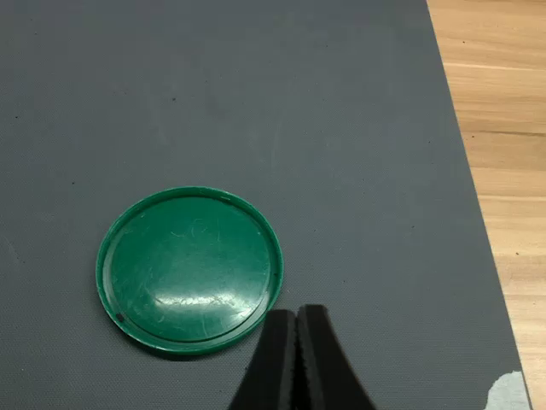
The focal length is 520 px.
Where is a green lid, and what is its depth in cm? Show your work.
Location: (190, 260)
Edges: (96, 270), (281, 270)
Apparent size = 281 - 96 = 185 px
True size ≈ 8.7 cm
Distance = focal length × true size / apparent size = 520 × 8.7 / 185 = 24.5 cm
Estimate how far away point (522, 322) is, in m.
0.256
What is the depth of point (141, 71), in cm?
32.0
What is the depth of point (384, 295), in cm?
25.6
